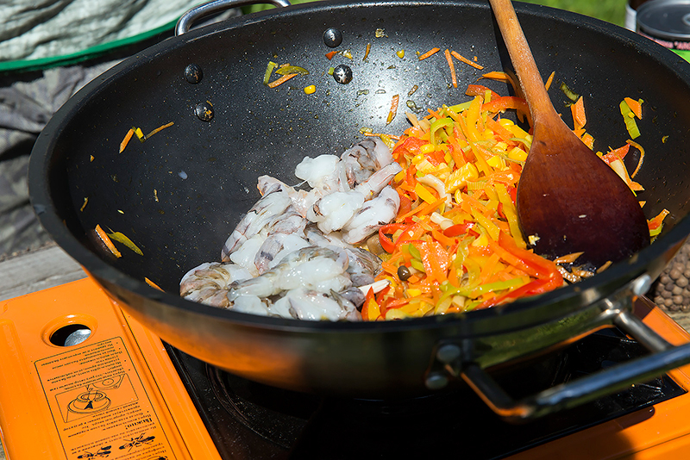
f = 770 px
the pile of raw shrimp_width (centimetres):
12.0
